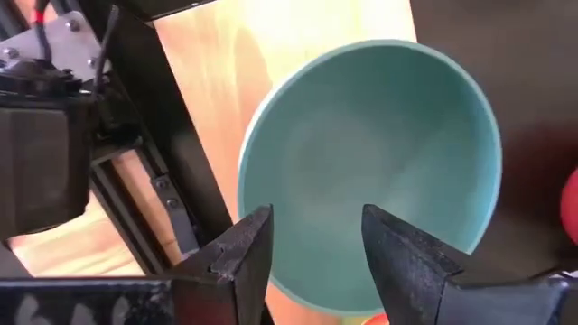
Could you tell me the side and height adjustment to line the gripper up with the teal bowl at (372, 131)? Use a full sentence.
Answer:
In the plane at right angles to the fingers, the tool must move to align with the teal bowl by 5.3 cm right and 0.2 cm up.
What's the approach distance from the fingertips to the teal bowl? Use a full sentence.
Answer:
To be level with the teal bowl, the gripper must still advance 12.9 cm.
